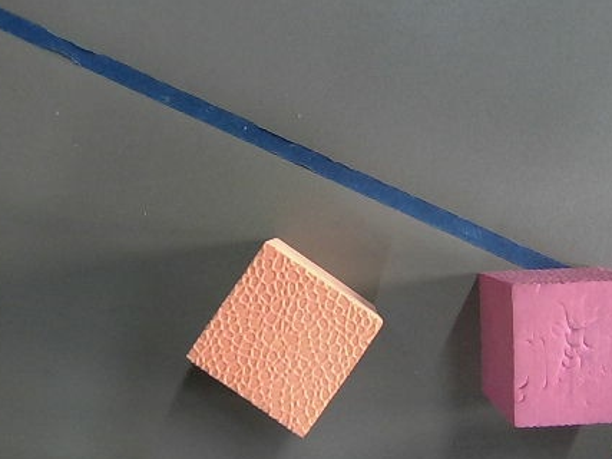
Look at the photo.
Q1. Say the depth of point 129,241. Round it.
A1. In this image, the depth of point 129,241 is roughly 34 centimetres.

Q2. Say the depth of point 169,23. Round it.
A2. In this image, the depth of point 169,23 is roughly 33 centimetres.

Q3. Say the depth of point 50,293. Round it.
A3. In this image, the depth of point 50,293 is roughly 34 centimetres.

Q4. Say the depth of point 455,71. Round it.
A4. In this image, the depth of point 455,71 is roughly 33 centimetres.

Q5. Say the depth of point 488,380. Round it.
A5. In this image, the depth of point 488,380 is roughly 32 centimetres.

